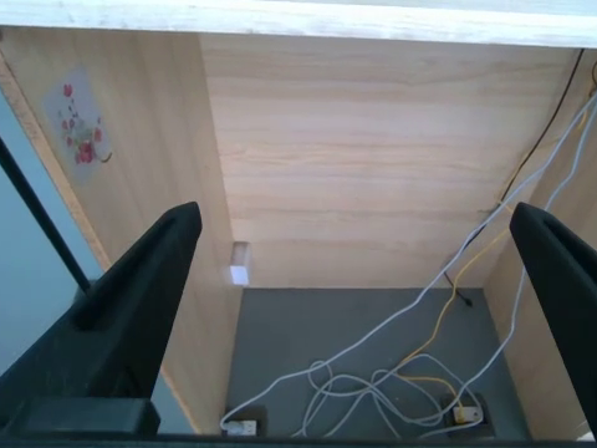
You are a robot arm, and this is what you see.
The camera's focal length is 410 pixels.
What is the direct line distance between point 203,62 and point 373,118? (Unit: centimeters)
around 33.5 cm

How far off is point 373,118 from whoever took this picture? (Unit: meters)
around 0.821 m

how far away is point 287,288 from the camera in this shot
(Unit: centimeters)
around 122.1 cm

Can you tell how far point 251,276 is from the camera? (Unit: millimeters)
around 1182 mm

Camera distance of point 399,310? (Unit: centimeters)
around 115.6 cm

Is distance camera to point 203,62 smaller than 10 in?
no

